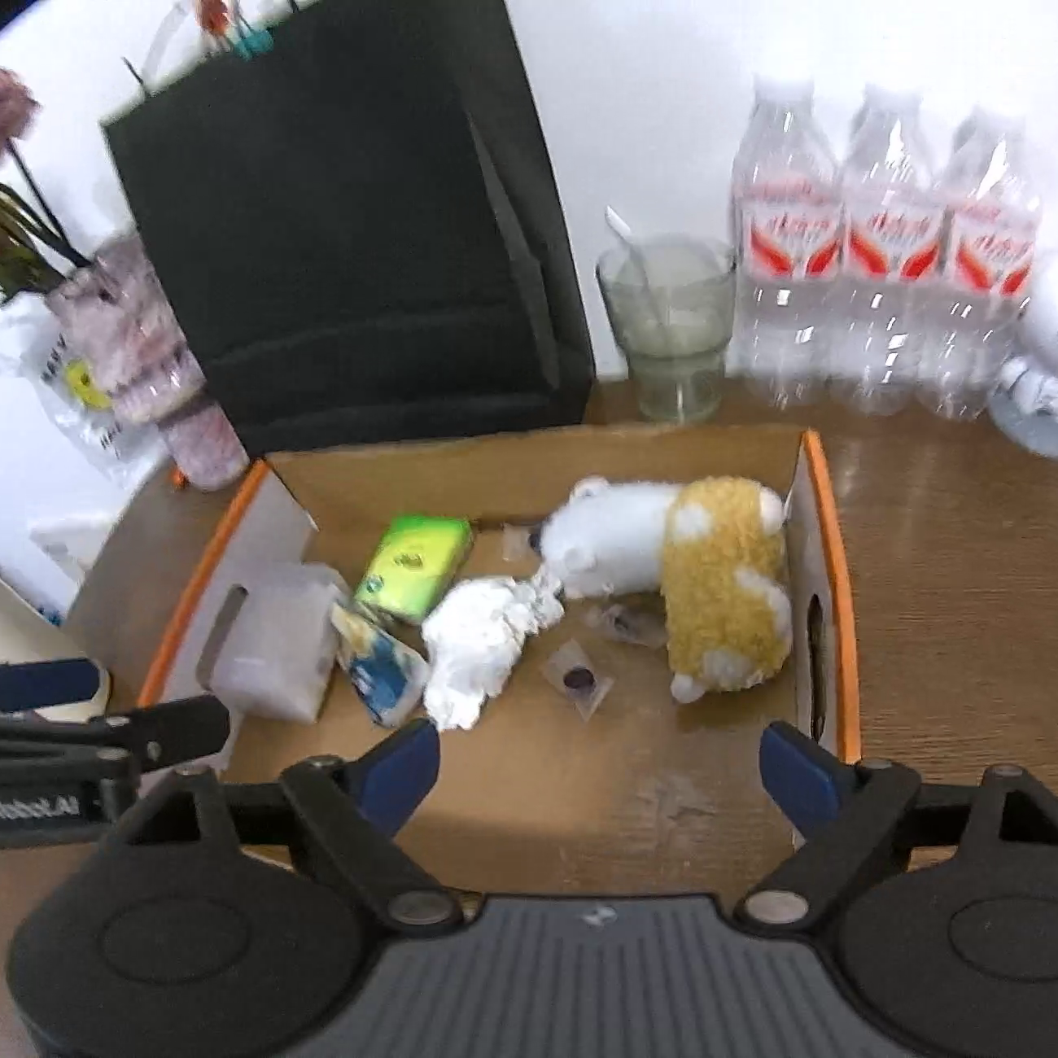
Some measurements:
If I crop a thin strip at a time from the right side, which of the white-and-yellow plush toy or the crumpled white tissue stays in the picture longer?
the crumpled white tissue

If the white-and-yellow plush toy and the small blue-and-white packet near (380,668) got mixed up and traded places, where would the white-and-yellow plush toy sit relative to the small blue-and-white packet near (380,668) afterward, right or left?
left

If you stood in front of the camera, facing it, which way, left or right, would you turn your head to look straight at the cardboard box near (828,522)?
left

